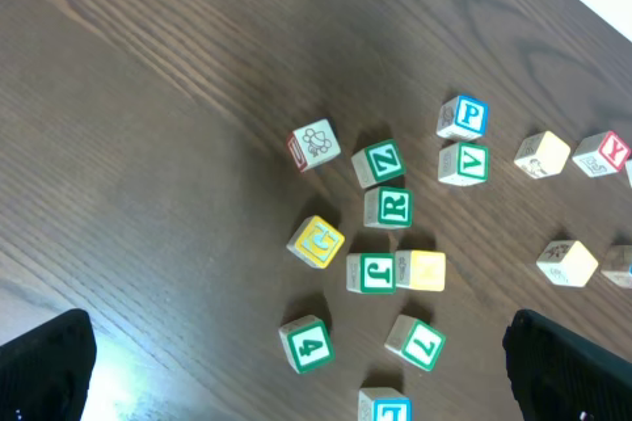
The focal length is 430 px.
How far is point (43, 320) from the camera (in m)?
0.300
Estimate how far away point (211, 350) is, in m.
0.322
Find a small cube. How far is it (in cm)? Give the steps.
Position in the image: (303, 335)
Endpoints: (298, 318), (314, 367)
Size in the image = sqrt((314 - 298)^2 + (367 - 318)^2) = 52 px
Real size: about 3.6 cm
Depth = focal length * real size / size in the image = 430 * 3.6 / 52 = 29.8 cm
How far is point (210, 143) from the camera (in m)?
0.347
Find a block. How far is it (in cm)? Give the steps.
Position in the image: (315, 243)
Endpoints: (303, 260), (329, 224)
Size in the image = sqrt((329 - 303)^2 + (260 - 224)^2) = 44 px
Real size: about 3.4 cm
Depth = focal length * real size / size in the image = 430 * 3.4 / 44 = 33.2 cm
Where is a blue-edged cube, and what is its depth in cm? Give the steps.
Position in the image: (464, 113)
Endpoints: (440, 114), (486, 121)
Size in the image = sqrt((486 - 440)^2 + (121 - 114)^2) = 47 px
Real size: about 4.0 cm
Depth = focal length * real size / size in the image = 430 * 4.0 / 47 = 36.6 cm
